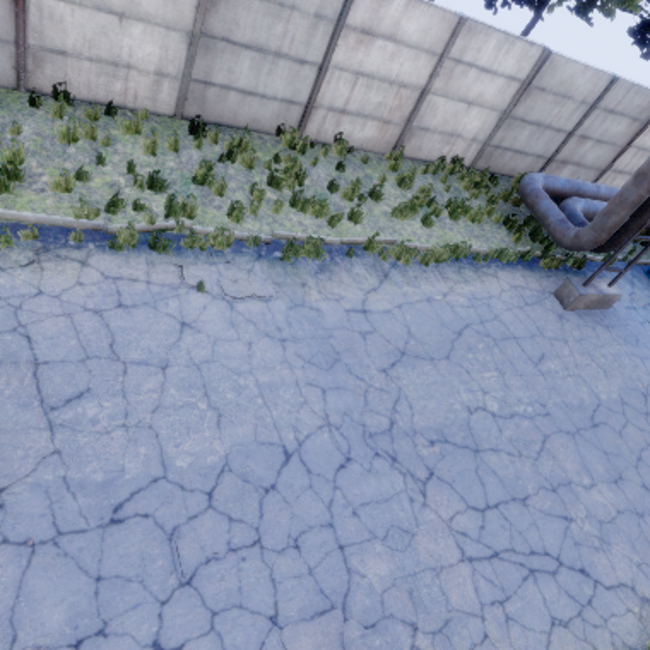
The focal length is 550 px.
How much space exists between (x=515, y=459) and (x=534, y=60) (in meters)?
10.7

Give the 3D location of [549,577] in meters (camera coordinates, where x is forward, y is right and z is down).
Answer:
(7.88, 3.39, 3.79)

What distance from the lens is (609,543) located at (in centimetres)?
876

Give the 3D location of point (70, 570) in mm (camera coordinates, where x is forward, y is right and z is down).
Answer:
(5811, -2655, 2592)

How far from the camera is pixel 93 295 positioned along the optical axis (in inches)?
328

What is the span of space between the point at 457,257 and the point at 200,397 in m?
7.44

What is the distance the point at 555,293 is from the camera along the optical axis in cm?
1347

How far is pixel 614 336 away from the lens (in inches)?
526

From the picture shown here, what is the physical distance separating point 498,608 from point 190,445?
15.6 feet

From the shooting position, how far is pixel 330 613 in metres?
6.36

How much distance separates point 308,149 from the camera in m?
13.7

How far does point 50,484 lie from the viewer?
6.32 m

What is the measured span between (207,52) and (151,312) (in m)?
6.09

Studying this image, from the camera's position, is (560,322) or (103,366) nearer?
(103,366)

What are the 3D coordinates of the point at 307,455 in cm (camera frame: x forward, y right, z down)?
(779, -24, 188)

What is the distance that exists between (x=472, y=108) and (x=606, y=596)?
12.1 metres

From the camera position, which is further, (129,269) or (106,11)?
(106,11)

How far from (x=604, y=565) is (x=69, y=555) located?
306 inches

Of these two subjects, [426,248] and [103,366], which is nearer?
[103,366]

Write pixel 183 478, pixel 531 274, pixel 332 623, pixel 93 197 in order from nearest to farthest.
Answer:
pixel 332 623
pixel 183 478
pixel 93 197
pixel 531 274

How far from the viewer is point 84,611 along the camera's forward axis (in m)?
5.60

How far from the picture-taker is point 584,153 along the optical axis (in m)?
17.7

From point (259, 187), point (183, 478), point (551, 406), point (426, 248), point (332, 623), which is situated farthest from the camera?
point (426, 248)
